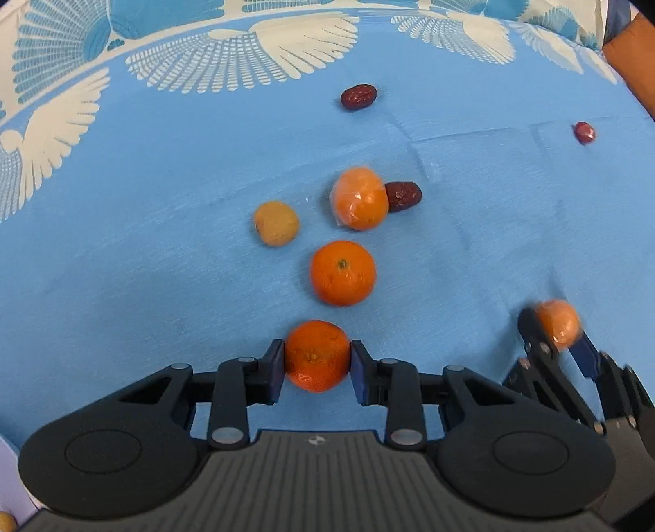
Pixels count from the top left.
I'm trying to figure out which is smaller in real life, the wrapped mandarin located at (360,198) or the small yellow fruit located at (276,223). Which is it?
The small yellow fruit.
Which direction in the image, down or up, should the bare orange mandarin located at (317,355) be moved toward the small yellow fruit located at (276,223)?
Up.
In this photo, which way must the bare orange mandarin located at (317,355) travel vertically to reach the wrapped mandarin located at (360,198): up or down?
Up.
